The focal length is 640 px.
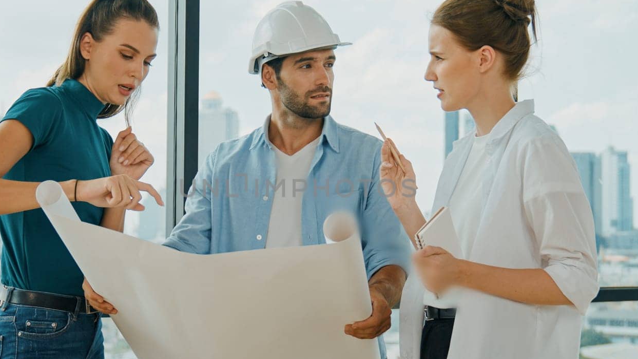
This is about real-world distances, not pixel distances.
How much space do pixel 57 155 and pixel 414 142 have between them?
1.36 metres

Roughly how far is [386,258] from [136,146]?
25.6 inches

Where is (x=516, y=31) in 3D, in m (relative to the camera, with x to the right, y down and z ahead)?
(0.42, -0.32, 1.39)

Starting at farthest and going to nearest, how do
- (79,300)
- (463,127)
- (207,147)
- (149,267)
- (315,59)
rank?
(463,127) → (207,147) → (315,59) → (79,300) → (149,267)

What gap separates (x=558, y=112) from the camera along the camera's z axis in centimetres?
262

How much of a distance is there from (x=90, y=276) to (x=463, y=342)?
2.37ft

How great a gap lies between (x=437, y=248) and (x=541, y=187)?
0.73ft

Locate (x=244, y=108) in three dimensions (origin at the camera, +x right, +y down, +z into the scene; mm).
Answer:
(-242, -230, 2087)

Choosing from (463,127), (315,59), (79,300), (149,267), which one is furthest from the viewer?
(463,127)

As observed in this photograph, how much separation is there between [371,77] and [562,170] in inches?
45.9

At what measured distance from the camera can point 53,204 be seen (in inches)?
42.2

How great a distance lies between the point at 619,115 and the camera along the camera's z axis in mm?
2739

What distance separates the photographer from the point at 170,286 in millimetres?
1130

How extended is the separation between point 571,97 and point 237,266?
1986 mm

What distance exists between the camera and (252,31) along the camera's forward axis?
2102mm

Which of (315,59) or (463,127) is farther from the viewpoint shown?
(463,127)

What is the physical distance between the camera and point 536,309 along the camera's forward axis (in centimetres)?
124

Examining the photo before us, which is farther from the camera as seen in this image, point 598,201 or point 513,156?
point 598,201

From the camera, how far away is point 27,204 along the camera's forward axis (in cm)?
119

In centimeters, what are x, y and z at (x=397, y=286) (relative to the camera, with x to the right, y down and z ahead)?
(17, 24, 143)

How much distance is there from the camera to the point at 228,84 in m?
2.07

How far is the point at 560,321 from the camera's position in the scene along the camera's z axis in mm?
1240

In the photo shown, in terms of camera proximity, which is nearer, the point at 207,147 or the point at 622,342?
the point at 207,147
